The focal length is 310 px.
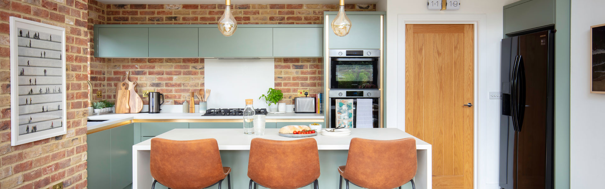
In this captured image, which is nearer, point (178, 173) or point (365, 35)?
point (178, 173)

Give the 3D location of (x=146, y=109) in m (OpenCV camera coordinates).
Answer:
(-1.99, 0.19, 3.89)

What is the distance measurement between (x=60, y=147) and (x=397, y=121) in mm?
2942

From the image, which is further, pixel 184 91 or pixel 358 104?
pixel 184 91

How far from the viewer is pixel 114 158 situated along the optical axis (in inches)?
114

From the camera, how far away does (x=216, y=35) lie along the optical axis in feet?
11.5

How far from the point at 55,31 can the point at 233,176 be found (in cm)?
154

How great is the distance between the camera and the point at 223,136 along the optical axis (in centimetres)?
209

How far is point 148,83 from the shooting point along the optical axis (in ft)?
12.8

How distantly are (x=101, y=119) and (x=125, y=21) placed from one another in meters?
1.34

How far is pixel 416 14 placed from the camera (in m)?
3.22

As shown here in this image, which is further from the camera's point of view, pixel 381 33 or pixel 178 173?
pixel 381 33

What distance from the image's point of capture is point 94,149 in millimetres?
2572

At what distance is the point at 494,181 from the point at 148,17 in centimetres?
446

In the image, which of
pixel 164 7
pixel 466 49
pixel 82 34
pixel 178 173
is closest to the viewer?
pixel 178 173

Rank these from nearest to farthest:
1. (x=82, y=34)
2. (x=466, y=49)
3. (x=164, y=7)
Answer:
1. (x=82, y=34)
2. (x=466, y=49)
3. (x=164, y=7)

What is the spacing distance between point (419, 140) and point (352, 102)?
1257 millimetres

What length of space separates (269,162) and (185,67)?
8.81ft

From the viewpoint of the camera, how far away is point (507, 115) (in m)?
3.06

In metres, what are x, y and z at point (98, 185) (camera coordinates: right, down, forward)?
(-1.75, 0.78, 2.63)

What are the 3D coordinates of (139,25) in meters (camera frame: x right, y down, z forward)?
(-1.86, -0.79, 3.50)

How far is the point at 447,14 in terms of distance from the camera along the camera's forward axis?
127 inches

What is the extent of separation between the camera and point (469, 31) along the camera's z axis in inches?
128
